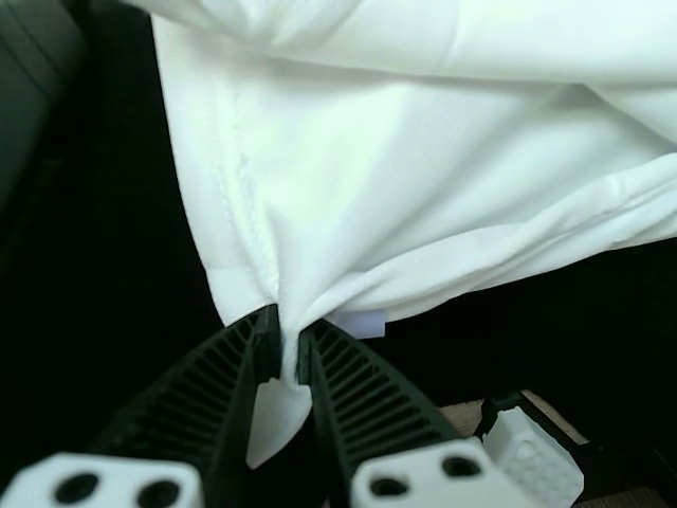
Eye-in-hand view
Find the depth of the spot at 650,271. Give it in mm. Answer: About 179 mm.
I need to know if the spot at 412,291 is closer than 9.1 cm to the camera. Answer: No.
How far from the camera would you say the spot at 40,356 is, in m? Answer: About 0.18 m.
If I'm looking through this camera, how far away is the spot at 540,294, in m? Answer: About 0.18 m.
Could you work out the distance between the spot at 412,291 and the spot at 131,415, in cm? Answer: About 8 cm.
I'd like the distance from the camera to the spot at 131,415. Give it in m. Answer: About 0.09 m.
